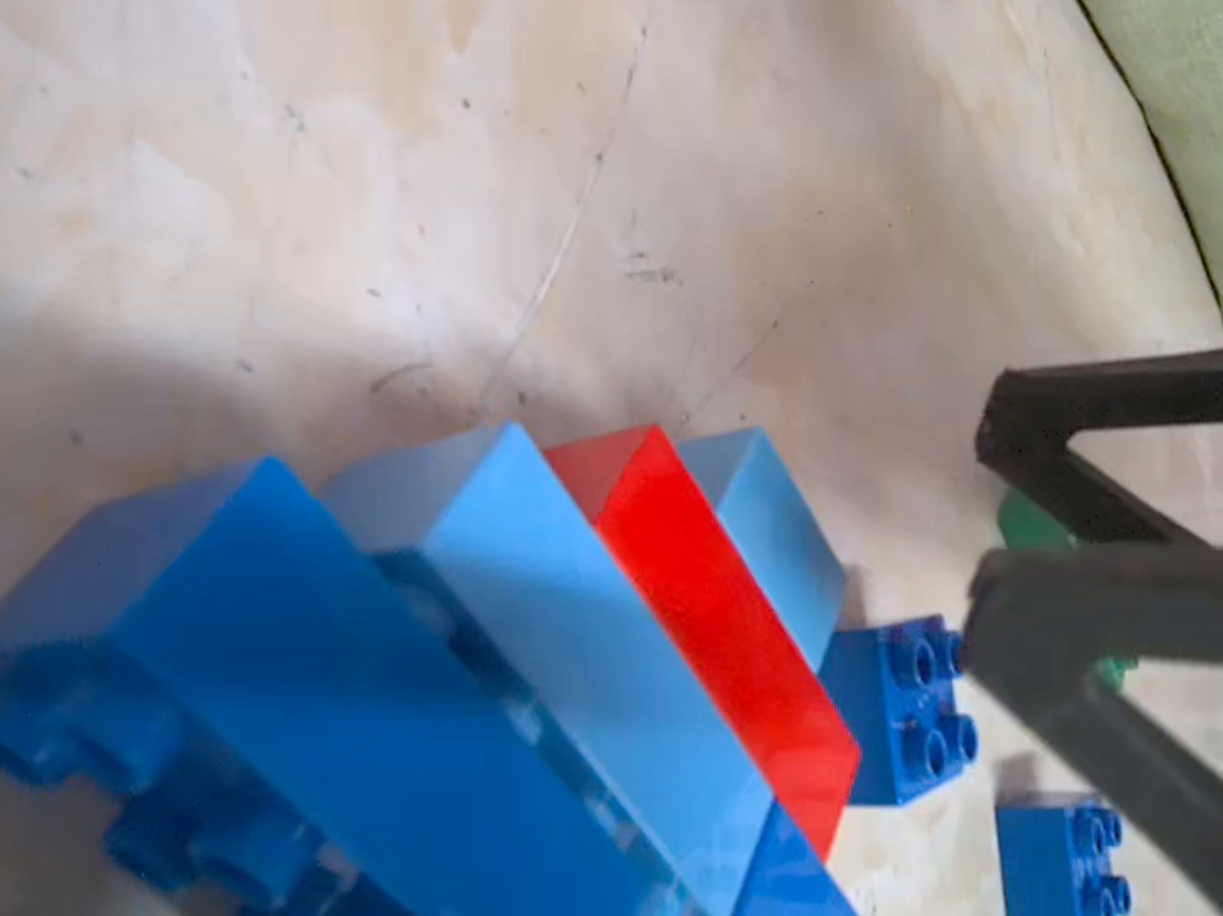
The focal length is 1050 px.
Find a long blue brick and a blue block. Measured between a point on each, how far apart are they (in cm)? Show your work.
Long blue brick: pixel (734, 461), depth ≈ 15.2 cm
Blue block: pixel (466, 519), depth ≈ 10.6 cm
Difference across the image ≈ 2.7 cm
Depth difference = 15.2 - 10.6 = 4.6 cm
Distance = √(difference across the image² + depth difference²) = √(2.7² + 4.6²) = 5.3 cm
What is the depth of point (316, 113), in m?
0.138
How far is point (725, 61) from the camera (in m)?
0.229
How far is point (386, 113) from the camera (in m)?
0.148
